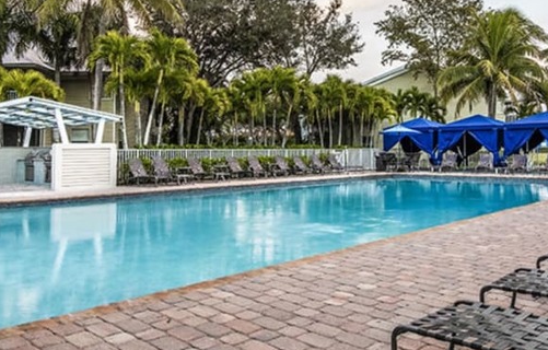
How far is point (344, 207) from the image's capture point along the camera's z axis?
1325 centimetres

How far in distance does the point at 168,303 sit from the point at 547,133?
20.1 metres

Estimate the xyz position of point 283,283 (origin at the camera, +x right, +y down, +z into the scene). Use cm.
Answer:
(9, 94, 470)

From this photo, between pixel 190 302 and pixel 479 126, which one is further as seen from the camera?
pixel 479 126

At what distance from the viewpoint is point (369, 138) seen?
30.4 metres

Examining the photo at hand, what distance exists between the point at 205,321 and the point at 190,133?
24601mm

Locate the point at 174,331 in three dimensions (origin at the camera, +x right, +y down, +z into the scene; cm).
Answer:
(-64, 101, 353)

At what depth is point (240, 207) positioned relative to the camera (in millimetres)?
12984

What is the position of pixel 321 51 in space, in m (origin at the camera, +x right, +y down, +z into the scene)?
(2.85, -7.45, 32.44)

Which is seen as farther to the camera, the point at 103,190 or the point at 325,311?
the point at 103,190

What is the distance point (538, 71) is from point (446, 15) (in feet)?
25.6

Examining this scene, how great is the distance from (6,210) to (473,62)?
22194 mm

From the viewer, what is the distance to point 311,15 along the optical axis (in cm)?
3160

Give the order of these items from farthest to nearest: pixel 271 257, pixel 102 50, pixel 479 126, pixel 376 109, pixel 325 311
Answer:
1. pixel 376 109
2. pixel 479 126
3. pixel 102 50
4. pixel 271 257
5. pixel 325 311

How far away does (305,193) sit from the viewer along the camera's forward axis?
1658cm

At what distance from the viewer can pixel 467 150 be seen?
24.9 metres

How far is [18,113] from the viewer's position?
15558 millimetres

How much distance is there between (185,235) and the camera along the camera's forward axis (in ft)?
30.3

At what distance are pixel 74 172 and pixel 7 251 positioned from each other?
22.7 ft

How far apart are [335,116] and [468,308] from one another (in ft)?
85.1

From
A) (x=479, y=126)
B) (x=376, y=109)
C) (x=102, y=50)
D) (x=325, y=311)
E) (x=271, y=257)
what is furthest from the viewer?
(x=376, y=109)

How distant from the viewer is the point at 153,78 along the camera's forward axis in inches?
723

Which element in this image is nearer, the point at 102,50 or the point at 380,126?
the point at 102,50
